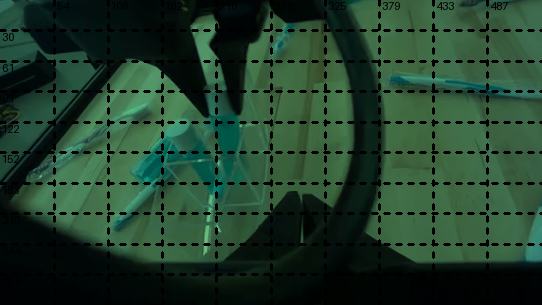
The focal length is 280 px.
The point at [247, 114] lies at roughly thirty-seven centimetres from the camera.
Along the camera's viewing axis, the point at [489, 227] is twenty-two centimetres out.
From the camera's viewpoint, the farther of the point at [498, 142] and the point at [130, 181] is the point at [130, 181].
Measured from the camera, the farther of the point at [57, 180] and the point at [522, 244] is the point at [57, 180].
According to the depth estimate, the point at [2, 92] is two hundred sixty centimetres from the camera.
